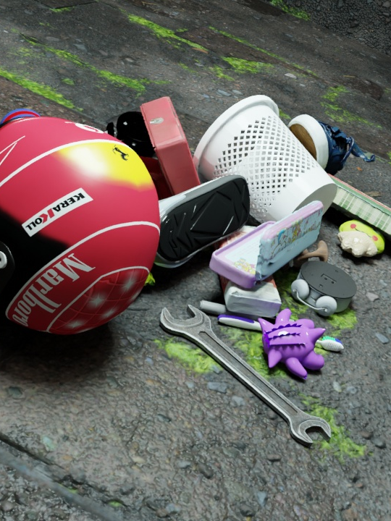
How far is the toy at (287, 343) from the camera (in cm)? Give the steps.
Edge pixels: (290, 311), (290, 372)
Physical size ≈ 8.2 cm
Apparent size = 372 − 311 = 61 px
Focal length ≈ 660 px
Depth = focal length × physical size ÷ apparent size = 660 × 8.2 ÷ 61 = 88.7 cm
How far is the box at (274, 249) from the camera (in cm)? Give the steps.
Edge pixels: (217, 273), (323, 204)
Physical size ≈ 18.5 cm
Apparent size = √((323 − 217)² + (273 − 204)²) = 126 px
Depth = focal length × physical size ÷ apparent size = 660 × 18.5 ÷ 126 = 96.9 cm
